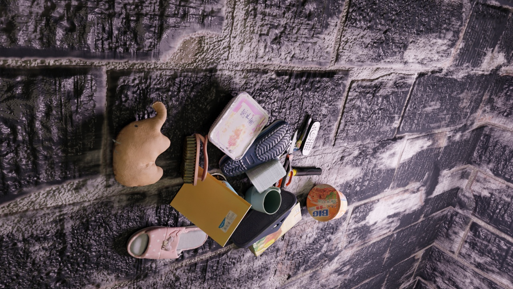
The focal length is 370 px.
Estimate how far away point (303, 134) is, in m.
1.306
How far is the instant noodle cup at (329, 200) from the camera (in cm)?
151.0
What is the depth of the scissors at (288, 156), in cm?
127.2
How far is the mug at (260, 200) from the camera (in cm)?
125.3
